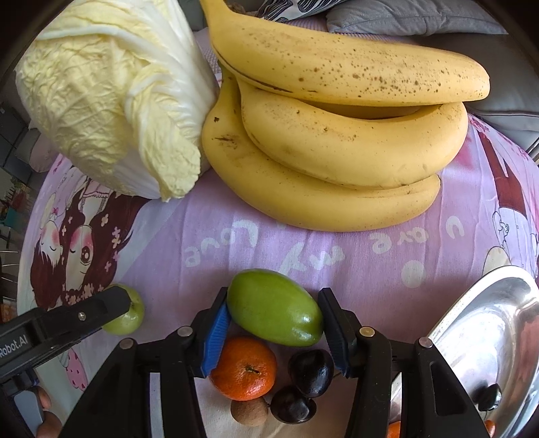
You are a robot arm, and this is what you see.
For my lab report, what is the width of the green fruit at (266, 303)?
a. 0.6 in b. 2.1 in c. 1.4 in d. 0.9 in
c. 1.4 in
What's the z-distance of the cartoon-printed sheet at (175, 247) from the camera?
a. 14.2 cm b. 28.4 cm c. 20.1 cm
a. 14.2 cm
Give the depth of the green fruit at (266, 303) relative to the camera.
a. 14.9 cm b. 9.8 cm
b. 9.8 cm
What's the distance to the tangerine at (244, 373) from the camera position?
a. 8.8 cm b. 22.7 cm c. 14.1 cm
a. 8.8 cm
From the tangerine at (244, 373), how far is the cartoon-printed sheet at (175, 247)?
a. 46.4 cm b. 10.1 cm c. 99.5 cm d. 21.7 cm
b. 10.1 cm
